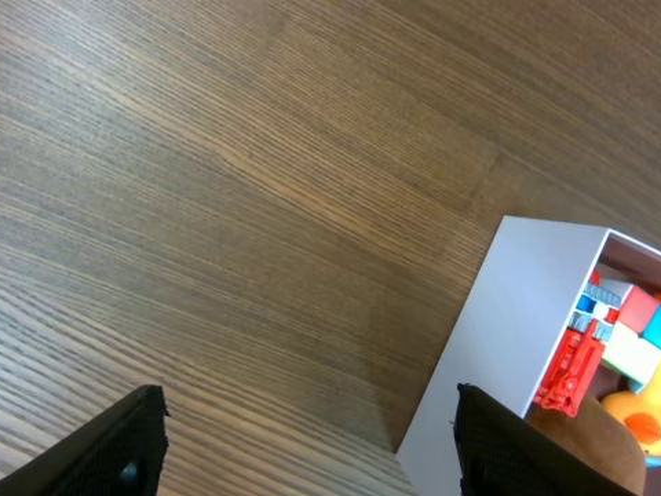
(1) Estimate depth: the point at (215, 234). (in mm) Format: JSON
Solution: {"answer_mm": 276}
(2) Where along the depth axis is the point at (170, 215), counting from the camera (mm)? Format: JSON
Solution: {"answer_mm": 269}
(3) I need to know if the point at (68, 214) is closer than 570 mm to the camera. Format: JSON
Solution: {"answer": true}
(4) does the point at (172, 255) exceed 600 mm in distance from the camera
Format: JSON
Solution: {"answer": false}
(5) Depth reading at the point at (411, 113) (mm)? Format: JSON
Solution: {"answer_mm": 292}
(6) How far is it from the point at (170, 215) over to the point at (187, 33) (mm)? Format: JSON
Solution: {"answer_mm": 107}
(7) From the camera, how far is the point at (187, 33) (mm)? Format: JSON
Solution: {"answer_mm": 258}
